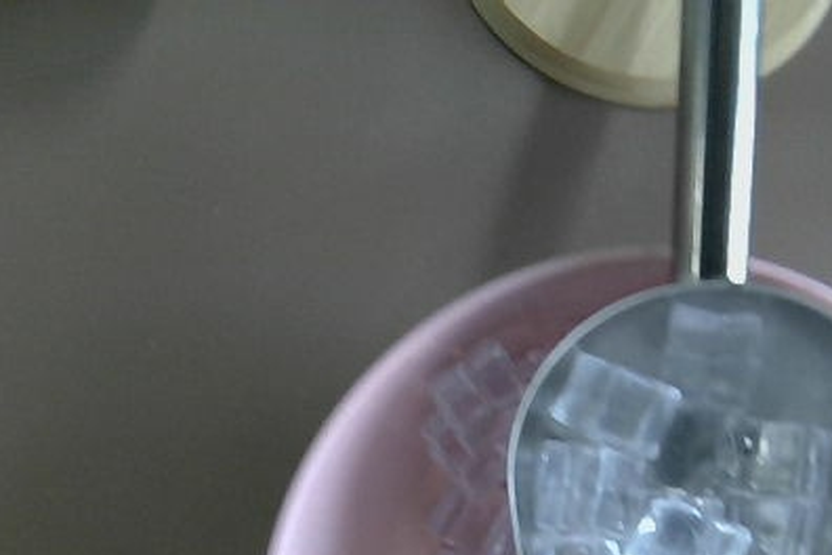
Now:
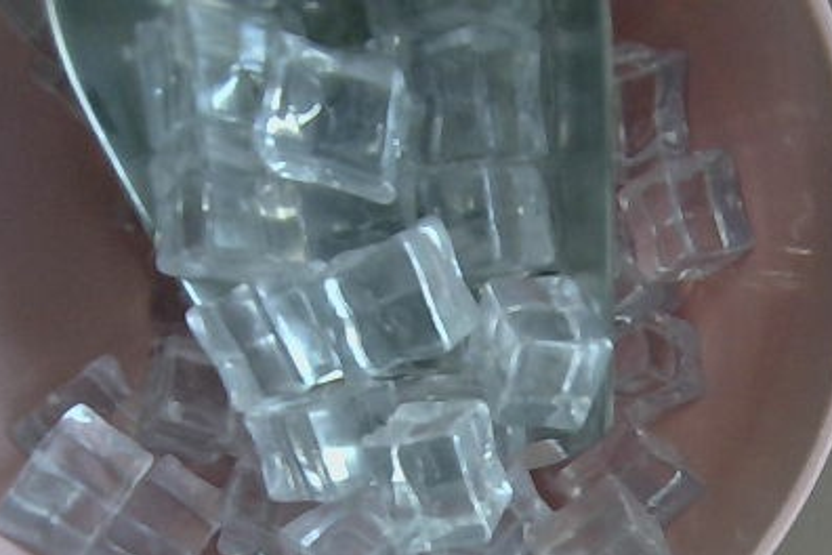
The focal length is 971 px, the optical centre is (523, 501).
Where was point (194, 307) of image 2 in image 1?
out of view
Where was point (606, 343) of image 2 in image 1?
out of view
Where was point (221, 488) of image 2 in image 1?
out of view
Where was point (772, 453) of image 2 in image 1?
out of view
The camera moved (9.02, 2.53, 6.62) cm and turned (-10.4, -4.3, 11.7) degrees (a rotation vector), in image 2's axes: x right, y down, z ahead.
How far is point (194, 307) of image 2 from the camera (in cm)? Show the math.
In image 1: out of view, so can't triangulate
Depth ~ 18.9 cm
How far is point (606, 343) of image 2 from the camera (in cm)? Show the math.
In image 1: out of view, so can't triangulate
Depth ~ 18.3 cm
